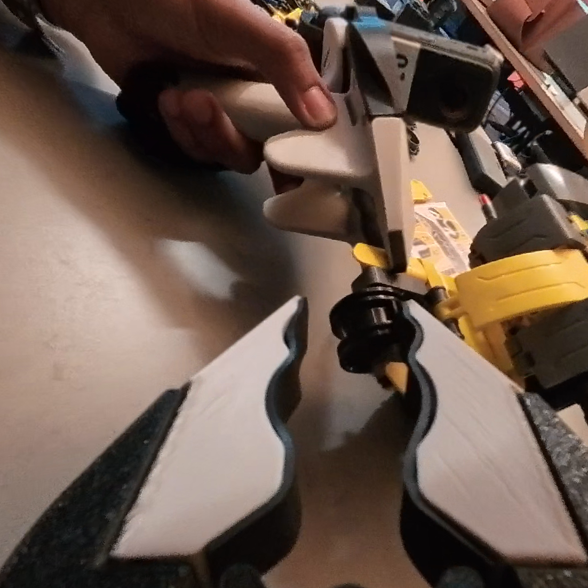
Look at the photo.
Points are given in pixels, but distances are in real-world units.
the spot at pixel x=159, y=233 / the spot at pixel x=490, y=252 distance: 0.152 m
farther-by the spot at pixel x=569, y=113 vs the spot at pixel x=175, y=272: 1.598 m
distance camera to the spot at pixel x=159, y=233: 0.220 m
